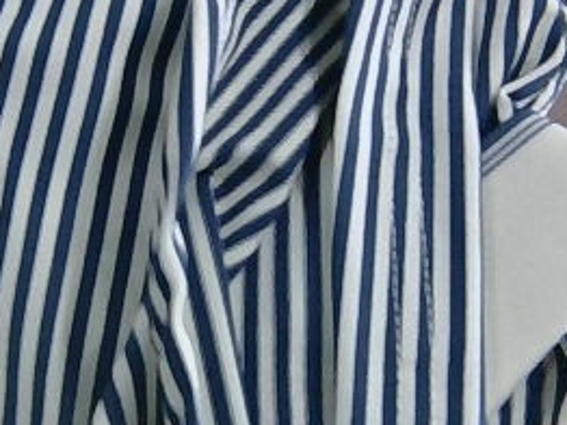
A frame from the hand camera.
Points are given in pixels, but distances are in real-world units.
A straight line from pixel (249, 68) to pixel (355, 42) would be 0.022 meters long.
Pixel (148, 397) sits 0.181 meters from the camera.
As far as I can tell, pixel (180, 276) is 0.179 meters from the camera.
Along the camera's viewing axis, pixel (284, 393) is 0.185 meters out.
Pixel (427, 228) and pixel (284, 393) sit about 0.043 meters from each other.
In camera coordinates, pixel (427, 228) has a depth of 0.199 meters.
